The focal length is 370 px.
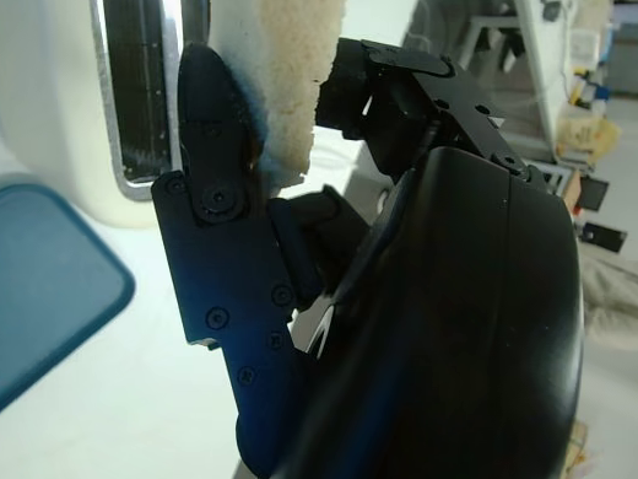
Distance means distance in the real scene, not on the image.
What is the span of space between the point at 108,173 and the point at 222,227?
0.17m

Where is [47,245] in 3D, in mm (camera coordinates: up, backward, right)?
(-5, -338, -251)

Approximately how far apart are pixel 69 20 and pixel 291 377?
0.640ft

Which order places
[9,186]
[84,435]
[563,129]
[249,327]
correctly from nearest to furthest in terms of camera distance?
[249,327], [9,186], [84,435], [563,129]

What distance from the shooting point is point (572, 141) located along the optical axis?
5.851 feet

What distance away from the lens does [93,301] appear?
0.39 meters

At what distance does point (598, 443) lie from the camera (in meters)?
2.92

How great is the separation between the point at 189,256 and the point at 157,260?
391 millimetres

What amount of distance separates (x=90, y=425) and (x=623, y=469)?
3797 mm

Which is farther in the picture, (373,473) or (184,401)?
(184,401)

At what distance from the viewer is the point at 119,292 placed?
406 millimetres

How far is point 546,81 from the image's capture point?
138.8 cm

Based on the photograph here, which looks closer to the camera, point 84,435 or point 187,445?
point 84,435

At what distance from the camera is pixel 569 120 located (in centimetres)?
170.3

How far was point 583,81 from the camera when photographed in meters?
1.76

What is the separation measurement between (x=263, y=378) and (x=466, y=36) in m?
2.90

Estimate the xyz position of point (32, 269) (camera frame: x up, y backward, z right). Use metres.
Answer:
(-0.028, -0.337, -0.264)

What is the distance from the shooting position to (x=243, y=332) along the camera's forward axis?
0.07m

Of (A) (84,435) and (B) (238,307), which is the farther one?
(A) (84,435)

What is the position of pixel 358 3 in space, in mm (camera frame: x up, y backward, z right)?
(335, -514, 56)

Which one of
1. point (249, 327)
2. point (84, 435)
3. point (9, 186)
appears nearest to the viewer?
point (249, 327)

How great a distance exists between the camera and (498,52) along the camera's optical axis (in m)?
2.79

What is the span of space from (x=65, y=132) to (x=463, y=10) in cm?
273.2
